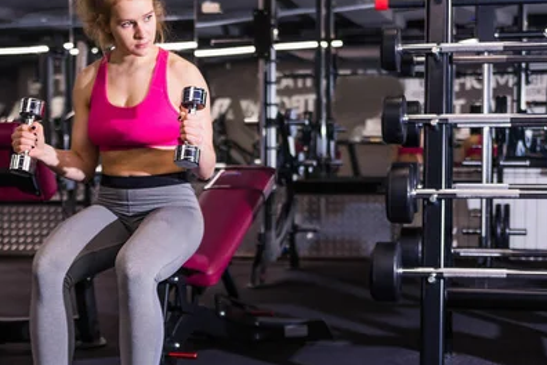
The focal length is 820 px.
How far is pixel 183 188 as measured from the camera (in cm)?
236

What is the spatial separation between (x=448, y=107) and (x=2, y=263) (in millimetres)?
4935

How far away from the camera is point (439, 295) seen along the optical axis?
259 cm

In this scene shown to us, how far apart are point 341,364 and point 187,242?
3.73 ft

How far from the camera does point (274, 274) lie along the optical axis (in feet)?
19.4

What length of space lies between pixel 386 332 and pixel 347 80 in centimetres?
467

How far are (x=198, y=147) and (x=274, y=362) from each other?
1.35 meters

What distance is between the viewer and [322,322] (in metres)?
3.54

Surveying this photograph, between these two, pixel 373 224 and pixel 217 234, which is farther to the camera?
pixel 373 224

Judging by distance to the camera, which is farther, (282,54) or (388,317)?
(282,54)

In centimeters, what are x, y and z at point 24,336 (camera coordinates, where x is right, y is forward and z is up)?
(-103, 338, -63)

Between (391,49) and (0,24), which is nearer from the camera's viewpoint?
(391,49)

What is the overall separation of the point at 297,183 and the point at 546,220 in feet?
6.25

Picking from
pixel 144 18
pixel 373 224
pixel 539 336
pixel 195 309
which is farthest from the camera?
pixel 373 224

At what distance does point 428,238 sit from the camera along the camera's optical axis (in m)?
2.61

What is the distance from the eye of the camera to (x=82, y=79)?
2.47m

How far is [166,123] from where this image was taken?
7.58 feet

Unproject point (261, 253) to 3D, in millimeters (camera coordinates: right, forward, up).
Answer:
(-76, 5359, -464)

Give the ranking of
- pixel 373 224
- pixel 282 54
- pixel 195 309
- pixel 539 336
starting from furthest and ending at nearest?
pixel 282 54, pixel 373 224, pixel 539 336, pixel 195 309

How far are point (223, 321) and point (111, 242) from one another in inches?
40.8

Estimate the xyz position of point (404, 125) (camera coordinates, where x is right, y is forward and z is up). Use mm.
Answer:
(409, 2582, 179)

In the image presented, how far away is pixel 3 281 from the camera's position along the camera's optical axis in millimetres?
5604

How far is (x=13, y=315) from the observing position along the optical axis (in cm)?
432
